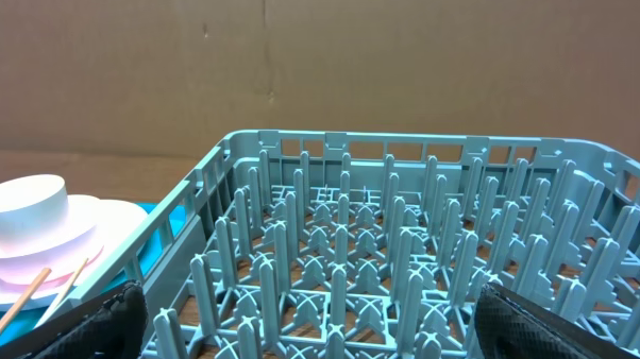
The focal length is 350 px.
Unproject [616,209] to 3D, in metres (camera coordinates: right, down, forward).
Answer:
(0.332, 0.034, 0.394)

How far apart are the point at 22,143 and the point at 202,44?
472 millimetres

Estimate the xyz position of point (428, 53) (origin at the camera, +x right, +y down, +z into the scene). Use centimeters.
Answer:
(17.0, -19.7, 53.8)

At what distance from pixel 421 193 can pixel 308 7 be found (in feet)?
1.079

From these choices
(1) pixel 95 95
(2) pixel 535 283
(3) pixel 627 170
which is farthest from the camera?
(1) pixel 95 95

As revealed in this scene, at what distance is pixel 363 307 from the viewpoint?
1.018ft

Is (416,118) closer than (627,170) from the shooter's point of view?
No

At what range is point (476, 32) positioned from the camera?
51.9cm

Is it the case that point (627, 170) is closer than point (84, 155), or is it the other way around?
point (627, 170)

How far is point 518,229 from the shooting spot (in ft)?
1.404

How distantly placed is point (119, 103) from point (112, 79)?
45mm

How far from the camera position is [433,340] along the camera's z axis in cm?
22.5

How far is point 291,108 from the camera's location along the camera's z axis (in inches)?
23.60

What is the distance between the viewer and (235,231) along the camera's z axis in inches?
15.61

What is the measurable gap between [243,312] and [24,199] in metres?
0.242

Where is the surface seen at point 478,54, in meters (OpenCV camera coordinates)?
(0.244, -0.192, 0.531)

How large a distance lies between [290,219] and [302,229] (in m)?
0.050

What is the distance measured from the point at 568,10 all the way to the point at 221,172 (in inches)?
21.10

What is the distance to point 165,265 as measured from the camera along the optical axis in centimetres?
30.0

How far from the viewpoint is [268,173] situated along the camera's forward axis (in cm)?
48.6

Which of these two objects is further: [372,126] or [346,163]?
[372,126]

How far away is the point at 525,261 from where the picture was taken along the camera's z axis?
0.306 metres

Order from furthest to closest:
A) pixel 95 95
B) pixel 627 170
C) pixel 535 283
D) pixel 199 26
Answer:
1. pixel 95 95
2. pixel 199 26
3. pixel 627 170
4. pixel 535 283
